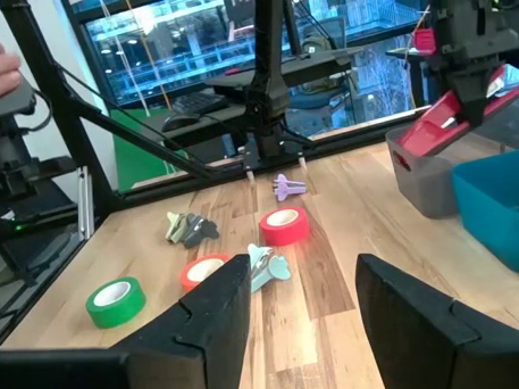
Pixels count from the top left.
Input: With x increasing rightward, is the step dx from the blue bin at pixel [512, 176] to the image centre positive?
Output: no
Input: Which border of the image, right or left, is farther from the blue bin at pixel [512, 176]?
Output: left
